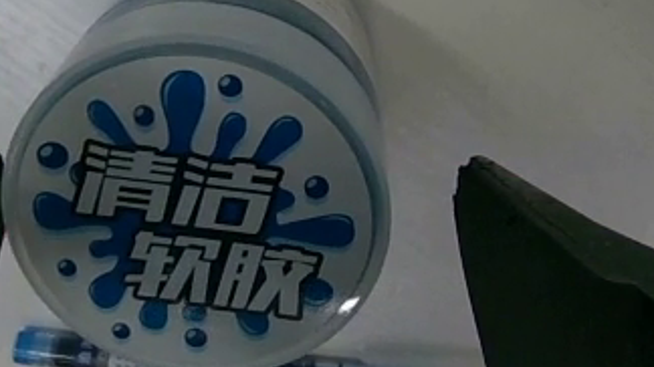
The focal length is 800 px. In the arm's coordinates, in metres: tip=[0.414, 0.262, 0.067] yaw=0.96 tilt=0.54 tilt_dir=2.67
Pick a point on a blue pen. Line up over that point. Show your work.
Blue pen: at (45, 347)
Going straight down, the gripper lands at: (226, 172)
Error right in the picture ≈ -0.059 m
Error up in the picture ≈ -0.079 m
Picture right, in the arm's axes = (cos(yaw), sin(yaw)) = (cos(0.96), sin(0.96)) = (0.574, 0.819)
Picture up, in the arm's axes = (-sin(yaw), cos(yaw)) = (-0.819, 0.574)
Move = error right × picture right + error up × picture up = -0.059 × (0.574, 0.819) + (-0.079) × (-0.819, 0.574) = (0.031, -0.094) m
Target = tip + move = (0.414, 0.262) + (0.031, -0.094) = (0.445, 0.168) m
Length of the move = √(0.031² + (-0.094)²) = 0.099 m
Lined up already (within 0.02 m)? 0.099 ≥ 0.02, so no
